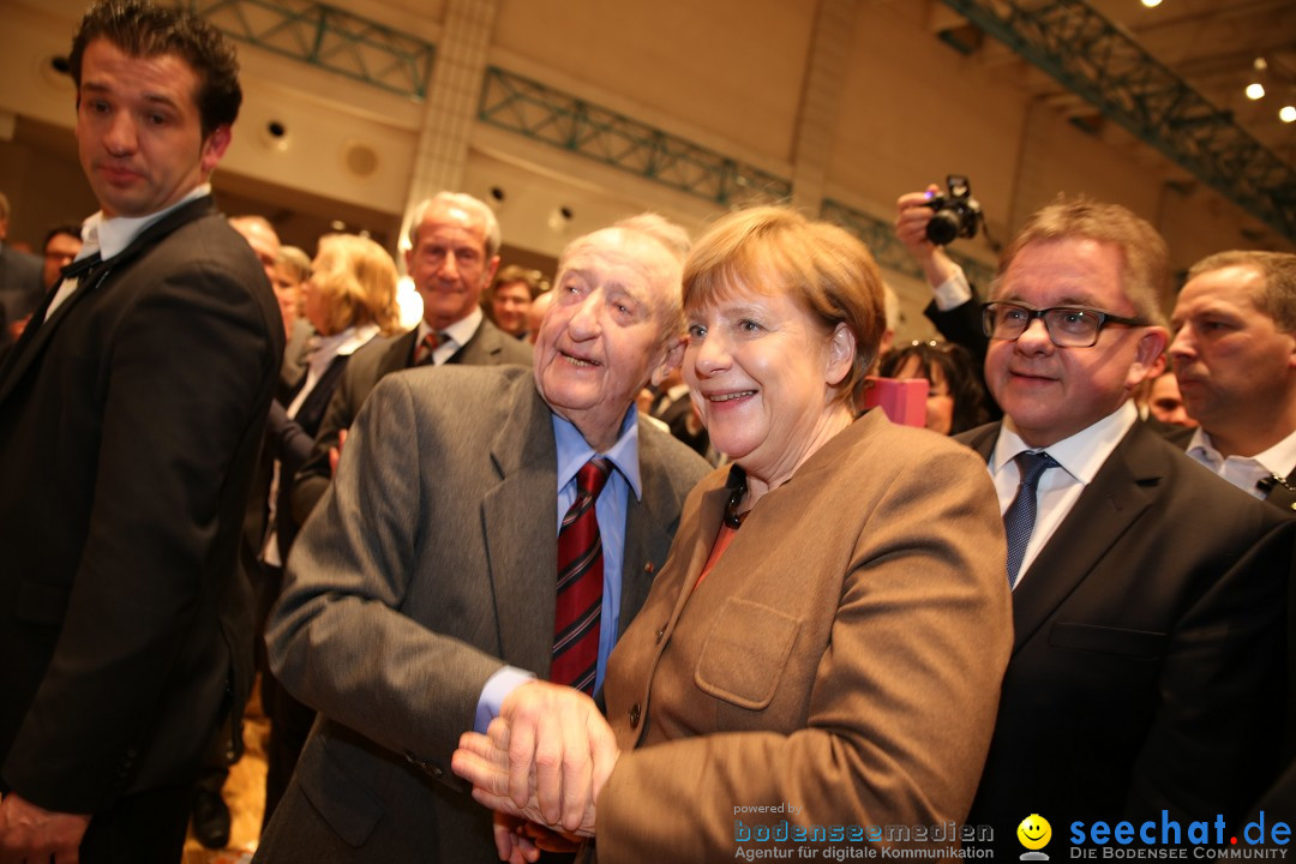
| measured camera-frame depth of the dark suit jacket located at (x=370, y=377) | 1.73 m |
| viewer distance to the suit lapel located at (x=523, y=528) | 0.96 m |
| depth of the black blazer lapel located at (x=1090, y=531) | 0.99 m |
